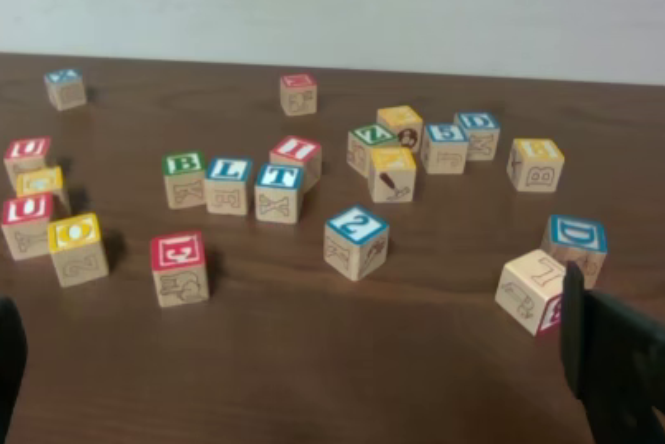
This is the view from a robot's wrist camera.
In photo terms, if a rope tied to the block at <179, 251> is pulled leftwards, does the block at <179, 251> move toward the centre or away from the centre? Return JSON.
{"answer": "away from the centre"}
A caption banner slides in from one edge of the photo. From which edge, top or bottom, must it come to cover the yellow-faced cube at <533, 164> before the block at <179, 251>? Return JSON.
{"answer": "top"}
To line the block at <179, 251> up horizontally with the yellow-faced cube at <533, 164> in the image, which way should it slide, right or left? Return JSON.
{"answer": "right"}
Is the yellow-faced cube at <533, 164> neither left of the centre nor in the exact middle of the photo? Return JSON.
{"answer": "yes"}
